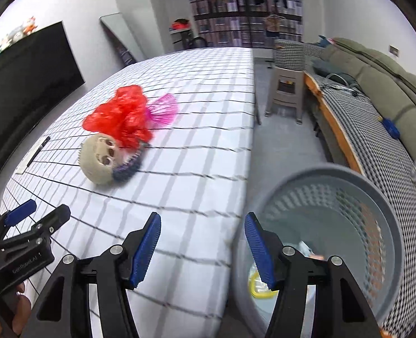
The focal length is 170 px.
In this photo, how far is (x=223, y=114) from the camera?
0.281 meters

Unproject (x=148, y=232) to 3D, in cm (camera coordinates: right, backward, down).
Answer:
(-3.4, -9.0, 3.6)

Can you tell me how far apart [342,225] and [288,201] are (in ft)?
0.438

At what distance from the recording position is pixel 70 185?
0.735 ft

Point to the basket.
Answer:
[384,210]

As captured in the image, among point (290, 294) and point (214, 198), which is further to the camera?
point (214, 198)

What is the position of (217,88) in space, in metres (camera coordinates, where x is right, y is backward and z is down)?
(0.022, -0.367, -0.187)

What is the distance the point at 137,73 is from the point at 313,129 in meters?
1.449

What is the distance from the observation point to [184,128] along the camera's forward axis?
0.270 meters

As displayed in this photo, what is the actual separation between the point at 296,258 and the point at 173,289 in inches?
4.11

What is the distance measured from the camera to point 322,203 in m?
0.253

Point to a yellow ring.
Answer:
[260, 290]

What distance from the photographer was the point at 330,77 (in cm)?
104.0

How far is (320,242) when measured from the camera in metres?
0.287

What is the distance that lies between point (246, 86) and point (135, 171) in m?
0.304

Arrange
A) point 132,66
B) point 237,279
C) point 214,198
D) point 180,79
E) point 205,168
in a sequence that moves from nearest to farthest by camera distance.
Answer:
point 237,279 → point 214,198 → point 205,168 → point 180,79 → point 132,66

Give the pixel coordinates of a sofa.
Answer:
(370, 92)

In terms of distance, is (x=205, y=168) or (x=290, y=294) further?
(x=205, y=168)

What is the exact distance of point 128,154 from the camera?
0.249 meters

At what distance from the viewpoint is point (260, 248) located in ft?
0.272
